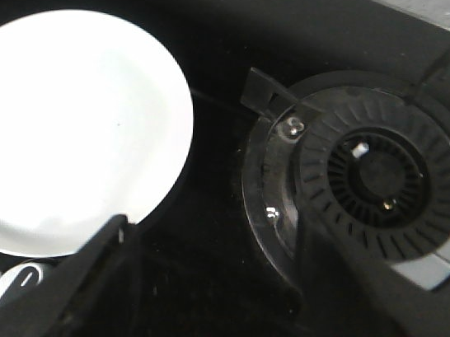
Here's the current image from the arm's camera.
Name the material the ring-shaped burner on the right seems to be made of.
Dark metal
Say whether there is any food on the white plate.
No, the white plate is empty.
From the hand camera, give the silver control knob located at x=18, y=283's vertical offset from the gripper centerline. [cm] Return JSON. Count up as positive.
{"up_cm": -8.8}
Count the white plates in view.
One
